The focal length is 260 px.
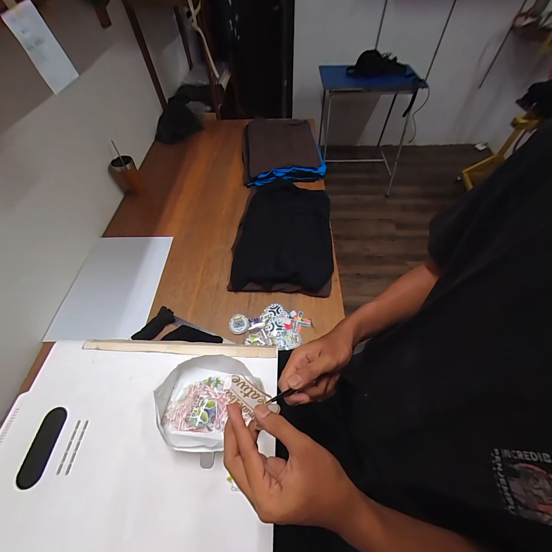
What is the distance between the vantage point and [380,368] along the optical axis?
42.6 cm

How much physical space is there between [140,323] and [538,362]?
901 millimetres

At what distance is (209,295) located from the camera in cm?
83.7

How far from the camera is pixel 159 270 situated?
935 millimetres

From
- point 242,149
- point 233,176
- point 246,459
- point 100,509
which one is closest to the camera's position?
point 246,459

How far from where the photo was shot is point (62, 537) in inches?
15.70

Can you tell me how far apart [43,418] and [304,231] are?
2.891 ft

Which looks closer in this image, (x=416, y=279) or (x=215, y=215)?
(x=416, y=279)

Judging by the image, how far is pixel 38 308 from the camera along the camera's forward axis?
0.817 meters

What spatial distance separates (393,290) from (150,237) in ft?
2.893

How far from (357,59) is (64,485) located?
111.59 inches

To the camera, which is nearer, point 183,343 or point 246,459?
point 246,459

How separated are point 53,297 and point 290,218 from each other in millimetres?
878

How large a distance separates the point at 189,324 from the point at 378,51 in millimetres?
2616

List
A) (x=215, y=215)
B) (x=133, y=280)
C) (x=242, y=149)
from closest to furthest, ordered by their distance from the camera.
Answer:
1. (x=133, y=280)
2. (x=215, y=215)
3. (x=242, y=149)

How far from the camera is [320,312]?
31.83 inches

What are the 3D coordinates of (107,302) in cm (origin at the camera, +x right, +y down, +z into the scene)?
(-56.5, 8.8, 85.7)

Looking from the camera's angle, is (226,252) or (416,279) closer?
(416,279)

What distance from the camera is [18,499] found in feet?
1.394

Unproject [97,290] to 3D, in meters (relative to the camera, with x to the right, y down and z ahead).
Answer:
(-0.601, 0.050, 0.864)

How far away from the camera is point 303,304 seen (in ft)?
2.698

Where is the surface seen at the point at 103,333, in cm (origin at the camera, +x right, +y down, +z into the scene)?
(-55.3, 18.3, 82.0)

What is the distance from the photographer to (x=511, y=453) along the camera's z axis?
0.689 feet
